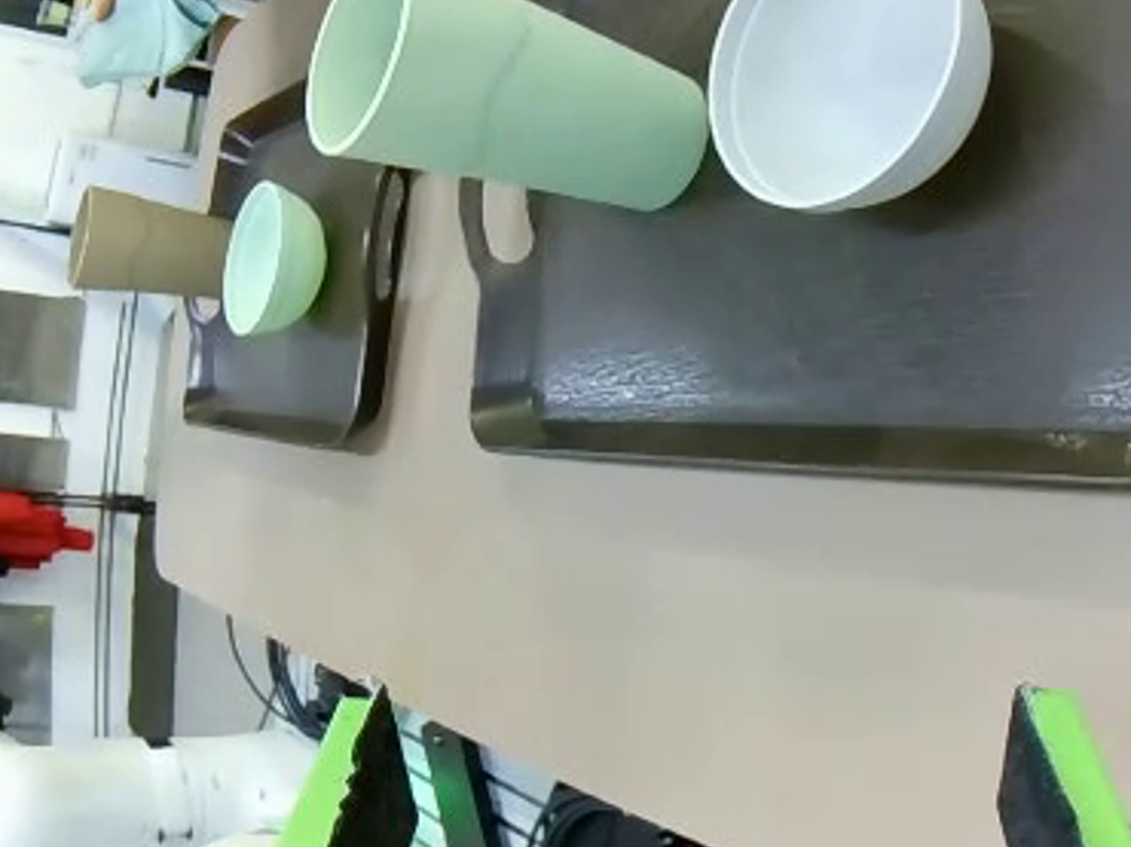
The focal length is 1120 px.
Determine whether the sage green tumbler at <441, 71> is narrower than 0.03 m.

No.

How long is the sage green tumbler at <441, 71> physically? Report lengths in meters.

0.173 m.

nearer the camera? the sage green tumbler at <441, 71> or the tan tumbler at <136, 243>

The sage green tumbler.

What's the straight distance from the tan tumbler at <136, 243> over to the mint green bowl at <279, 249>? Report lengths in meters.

0.177 m.

